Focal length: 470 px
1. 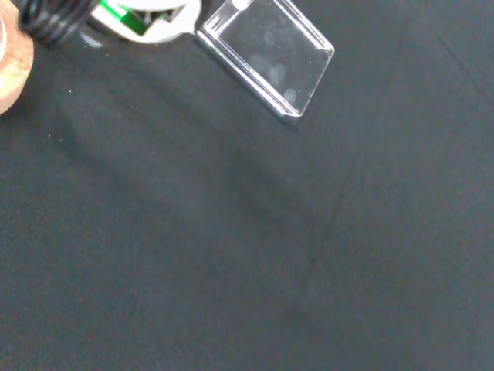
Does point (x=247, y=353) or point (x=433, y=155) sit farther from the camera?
point (x=433, y=155)
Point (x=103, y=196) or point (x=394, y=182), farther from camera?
point (x=394, y=182)
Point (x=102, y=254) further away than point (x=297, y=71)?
No
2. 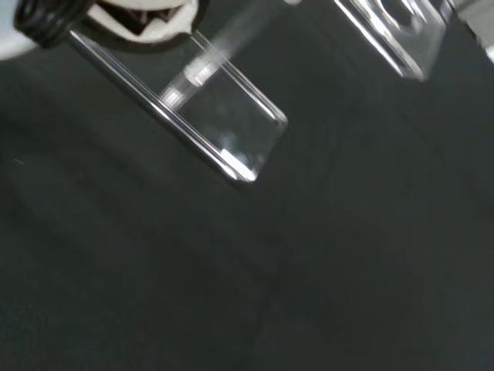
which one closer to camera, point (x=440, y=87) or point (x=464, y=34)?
point (x=440, y=87)
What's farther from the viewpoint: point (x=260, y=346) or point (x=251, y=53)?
point (x=251, y=53)
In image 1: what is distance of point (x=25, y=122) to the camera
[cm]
28.1
